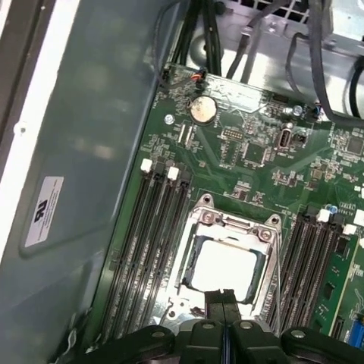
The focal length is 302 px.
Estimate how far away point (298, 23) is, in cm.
24.2
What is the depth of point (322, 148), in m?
0.24
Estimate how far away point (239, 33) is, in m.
0.25
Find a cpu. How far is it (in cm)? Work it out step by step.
Position in the image: (224, 268)
Edges: (196, 263), (252, 277)
Size in pixels = sqrt((252 - 196)**2 + (277 - 263)**2) = 58 px
Physical size ~ 4.4 cm
Distance from the camera = focal length * physical size / size in pixels = 302 * 4.4 / 58 = 22.9 cm
